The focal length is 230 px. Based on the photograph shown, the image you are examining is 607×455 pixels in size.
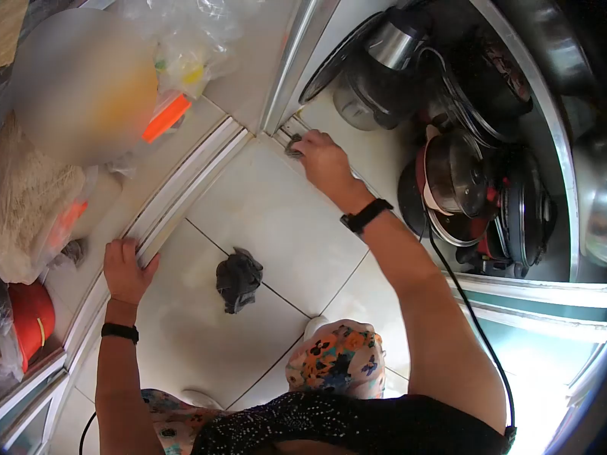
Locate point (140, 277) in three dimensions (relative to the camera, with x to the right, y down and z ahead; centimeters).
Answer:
(-28.7, 9.3, 33.6)

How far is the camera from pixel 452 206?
39.3 centimetres

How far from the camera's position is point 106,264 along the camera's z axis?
31.0cm

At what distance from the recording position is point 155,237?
1.210ft

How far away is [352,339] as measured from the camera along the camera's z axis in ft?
0.91

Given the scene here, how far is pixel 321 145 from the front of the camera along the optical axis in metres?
0.38

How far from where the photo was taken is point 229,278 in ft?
1.71

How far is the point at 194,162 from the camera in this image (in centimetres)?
38.7

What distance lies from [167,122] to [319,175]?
9.71 inches

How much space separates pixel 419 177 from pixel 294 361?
0.39 m

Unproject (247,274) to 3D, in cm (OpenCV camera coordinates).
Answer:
(-12.8, 11.1, 52.7)

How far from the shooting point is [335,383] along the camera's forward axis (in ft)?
0.81

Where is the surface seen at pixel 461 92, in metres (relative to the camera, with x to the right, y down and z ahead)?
(0.338, -0.270, 0.341)

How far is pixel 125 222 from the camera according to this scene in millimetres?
348
